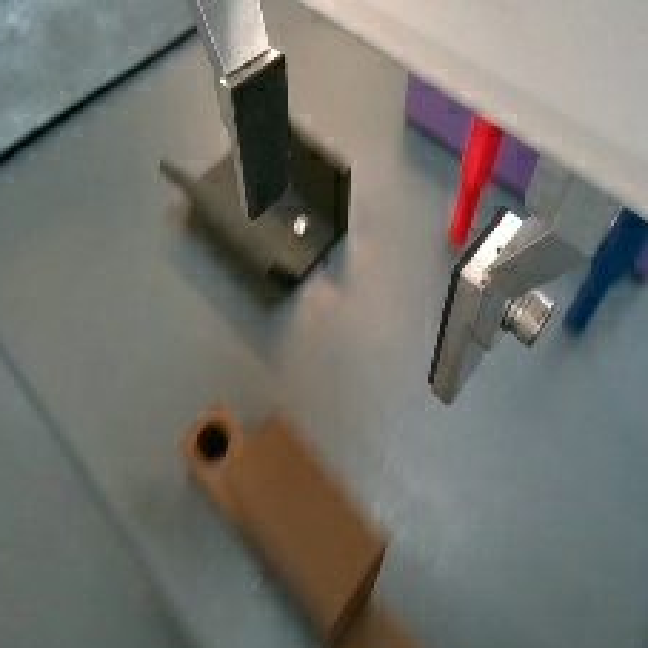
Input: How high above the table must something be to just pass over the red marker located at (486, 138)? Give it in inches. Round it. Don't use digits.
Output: Three inches.
